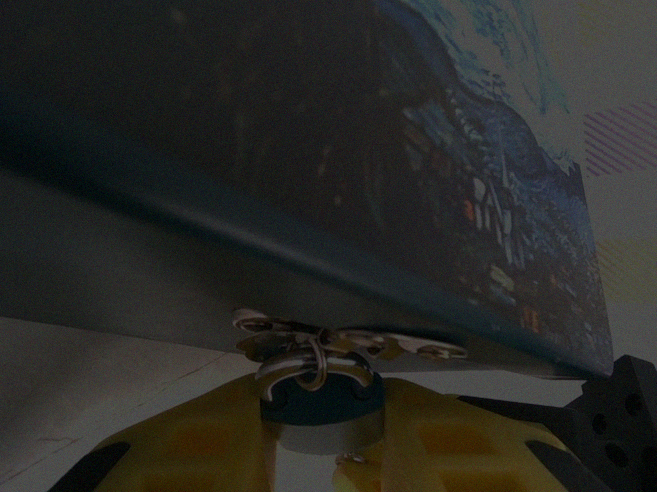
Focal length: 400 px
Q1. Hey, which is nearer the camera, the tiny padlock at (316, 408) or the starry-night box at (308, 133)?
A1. The starry-night box.

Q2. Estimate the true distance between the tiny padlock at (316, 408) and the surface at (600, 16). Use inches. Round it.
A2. 27 inches.

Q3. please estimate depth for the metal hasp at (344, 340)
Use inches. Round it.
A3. 3 inches.

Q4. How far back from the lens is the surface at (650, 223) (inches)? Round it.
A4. 20 inches.

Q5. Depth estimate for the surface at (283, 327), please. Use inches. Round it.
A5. 3 inches.

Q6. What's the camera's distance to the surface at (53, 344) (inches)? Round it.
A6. 4 inches.

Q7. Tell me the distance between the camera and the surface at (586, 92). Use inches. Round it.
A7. 22 inches.

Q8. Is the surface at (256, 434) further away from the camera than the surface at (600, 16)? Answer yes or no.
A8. No.

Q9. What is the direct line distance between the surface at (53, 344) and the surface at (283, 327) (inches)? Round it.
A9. 3 inches.

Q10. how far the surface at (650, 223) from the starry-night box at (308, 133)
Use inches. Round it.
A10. 25 inches.

